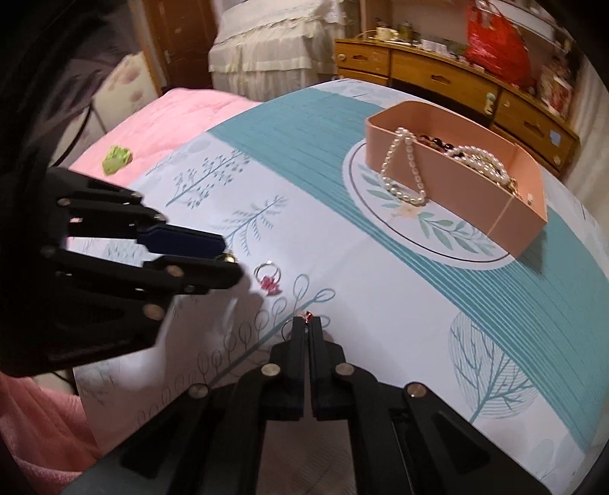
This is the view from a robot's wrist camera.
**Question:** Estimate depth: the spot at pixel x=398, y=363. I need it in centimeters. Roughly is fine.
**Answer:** 11 cm

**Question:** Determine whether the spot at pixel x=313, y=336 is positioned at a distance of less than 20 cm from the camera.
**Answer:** yes

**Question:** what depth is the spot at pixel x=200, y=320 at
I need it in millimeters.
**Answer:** 140 mm

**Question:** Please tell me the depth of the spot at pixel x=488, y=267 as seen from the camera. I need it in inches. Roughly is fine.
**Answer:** 5 in

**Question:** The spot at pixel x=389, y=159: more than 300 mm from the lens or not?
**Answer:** no

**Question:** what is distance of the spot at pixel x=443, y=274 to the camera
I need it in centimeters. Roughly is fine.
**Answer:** 14 cm

